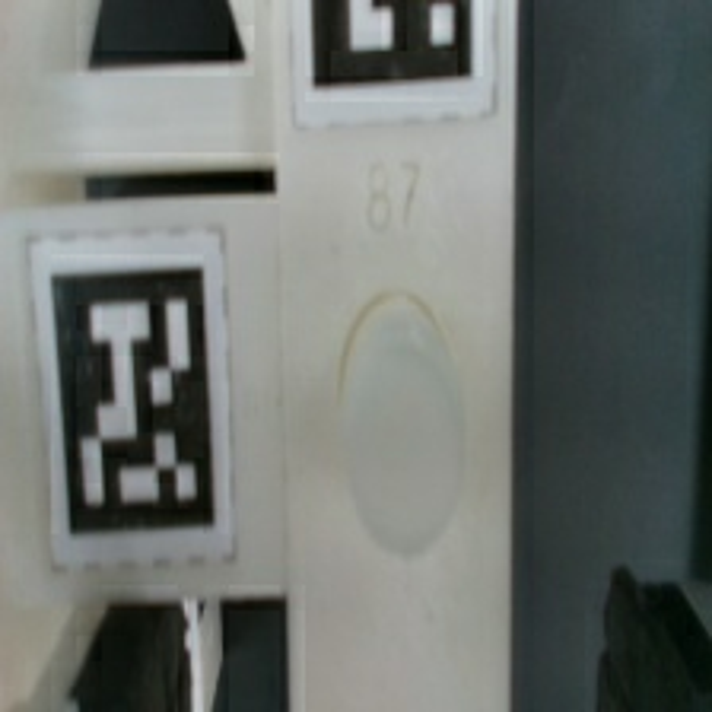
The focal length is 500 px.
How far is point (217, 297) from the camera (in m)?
0.067
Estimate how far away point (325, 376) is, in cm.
6.8
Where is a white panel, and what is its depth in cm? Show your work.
Position in the image: (398, 414)
Edges: (284, 356), (510, 356)
Size in the image = 510 − 284 = 226 px
Physical size ≈ 3.1 cm
Depth = focal length × physical size / size in the image = 500 × 3.1 / 226 = 6.9 cm
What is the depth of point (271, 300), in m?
0.068
